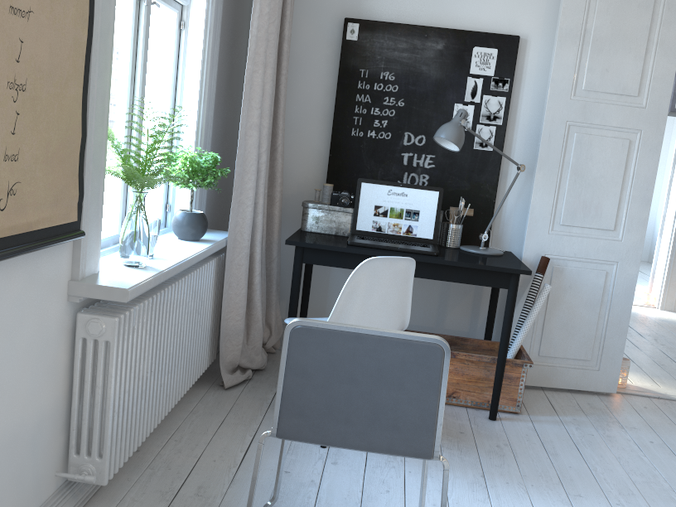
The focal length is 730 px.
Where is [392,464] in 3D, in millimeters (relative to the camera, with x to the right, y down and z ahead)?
(218, 846, 2937)

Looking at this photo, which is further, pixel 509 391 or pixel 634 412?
pixel 634 412

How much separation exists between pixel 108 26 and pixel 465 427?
7.62ft

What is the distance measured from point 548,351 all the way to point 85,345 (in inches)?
106

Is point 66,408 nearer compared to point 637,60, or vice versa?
point 66,408

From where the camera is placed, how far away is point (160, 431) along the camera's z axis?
299 cm

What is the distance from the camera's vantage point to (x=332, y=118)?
13.6ft

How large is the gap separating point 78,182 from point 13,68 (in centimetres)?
47

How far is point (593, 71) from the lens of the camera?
3.86m

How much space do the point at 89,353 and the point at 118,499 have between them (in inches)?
21.6

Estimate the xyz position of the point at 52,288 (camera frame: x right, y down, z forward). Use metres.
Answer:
(-0.81, 0.10, 2.07)

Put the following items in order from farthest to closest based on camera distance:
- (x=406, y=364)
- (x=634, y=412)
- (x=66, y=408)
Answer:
(x=634, y=412) → (x=66, y=408) → (x=406, y=364)

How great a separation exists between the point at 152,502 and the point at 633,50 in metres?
3.20

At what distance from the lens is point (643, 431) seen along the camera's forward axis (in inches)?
144

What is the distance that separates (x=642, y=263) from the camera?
10.7 m

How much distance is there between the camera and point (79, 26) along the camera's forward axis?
1.94 m

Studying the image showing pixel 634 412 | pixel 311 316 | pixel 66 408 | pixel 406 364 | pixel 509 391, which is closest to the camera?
pixel 406 364

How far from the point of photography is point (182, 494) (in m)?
2.51

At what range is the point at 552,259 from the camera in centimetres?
402

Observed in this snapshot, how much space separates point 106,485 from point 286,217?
2.08 m

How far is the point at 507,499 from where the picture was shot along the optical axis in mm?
2741

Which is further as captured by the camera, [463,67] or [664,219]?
[664,219]

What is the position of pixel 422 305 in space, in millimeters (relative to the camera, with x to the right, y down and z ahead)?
(487, 300, 4255)
